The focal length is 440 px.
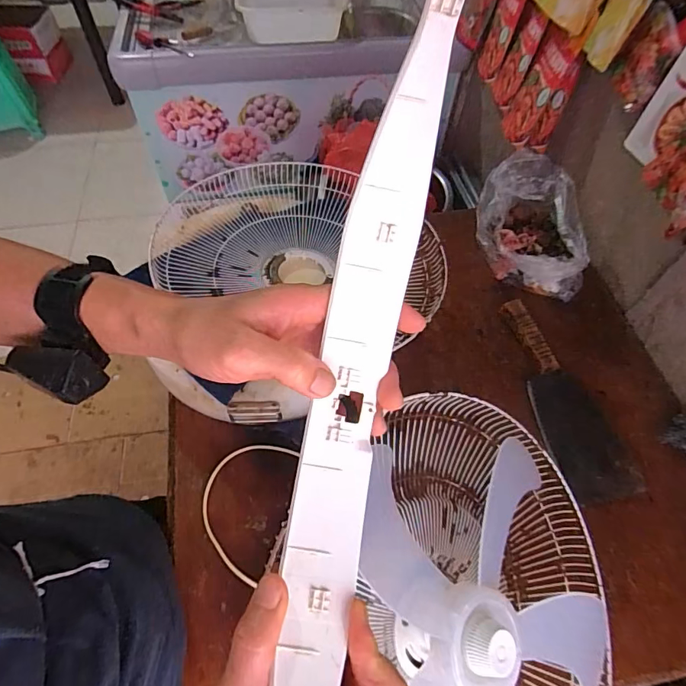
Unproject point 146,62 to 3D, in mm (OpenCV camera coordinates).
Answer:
(-505, -721, 1108)

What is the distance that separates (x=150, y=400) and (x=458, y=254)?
42.21 inches

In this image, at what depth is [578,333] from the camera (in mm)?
780

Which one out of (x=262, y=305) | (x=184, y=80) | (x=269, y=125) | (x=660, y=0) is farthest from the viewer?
(x=269, y=125)

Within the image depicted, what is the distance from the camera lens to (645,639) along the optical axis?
55.0 cm

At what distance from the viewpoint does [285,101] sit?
124.0 cm

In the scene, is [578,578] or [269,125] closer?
[578,578]

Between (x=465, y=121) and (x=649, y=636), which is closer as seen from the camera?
(x=649, y=636)

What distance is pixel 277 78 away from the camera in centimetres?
118.4

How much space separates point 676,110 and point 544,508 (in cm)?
56.9

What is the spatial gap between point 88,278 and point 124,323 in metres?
0.05

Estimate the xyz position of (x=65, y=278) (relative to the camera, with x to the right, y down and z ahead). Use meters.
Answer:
(-0.195, -0.046, 0.306)

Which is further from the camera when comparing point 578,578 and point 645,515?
point 645,515

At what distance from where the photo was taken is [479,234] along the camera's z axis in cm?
84.6

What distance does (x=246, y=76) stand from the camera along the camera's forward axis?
1173 mm

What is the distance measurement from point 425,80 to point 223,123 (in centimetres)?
122.7

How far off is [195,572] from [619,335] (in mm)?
769

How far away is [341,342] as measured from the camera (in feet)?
0.92

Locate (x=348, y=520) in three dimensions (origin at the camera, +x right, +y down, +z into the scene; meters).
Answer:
(0.003, 0.108, 0.271)

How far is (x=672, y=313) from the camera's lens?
2.360 ft

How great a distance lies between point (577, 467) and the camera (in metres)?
0.66

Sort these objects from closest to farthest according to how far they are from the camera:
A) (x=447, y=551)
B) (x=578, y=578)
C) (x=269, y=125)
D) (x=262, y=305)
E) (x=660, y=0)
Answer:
(x=262, y=305) < (x=447, y=551) < (x=578, y=578) < (x=660, y=0) < (x=269, y=125)

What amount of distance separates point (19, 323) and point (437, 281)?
1.752 feet
